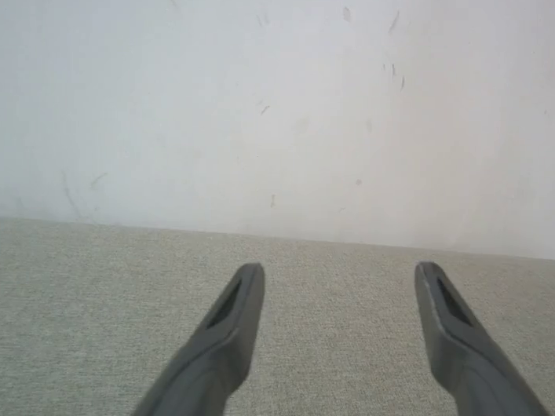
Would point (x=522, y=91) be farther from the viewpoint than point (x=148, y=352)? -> yes
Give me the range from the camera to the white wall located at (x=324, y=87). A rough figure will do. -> 22 in
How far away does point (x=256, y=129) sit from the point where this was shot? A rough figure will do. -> 23 in
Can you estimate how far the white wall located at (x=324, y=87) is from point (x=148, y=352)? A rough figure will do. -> 17 in
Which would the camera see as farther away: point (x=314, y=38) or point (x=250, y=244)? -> point (x=314, y=38)
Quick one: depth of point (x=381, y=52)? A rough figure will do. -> 21 in
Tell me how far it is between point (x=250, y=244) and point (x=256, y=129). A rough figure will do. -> 8 in
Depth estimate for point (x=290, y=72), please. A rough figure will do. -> 22 in
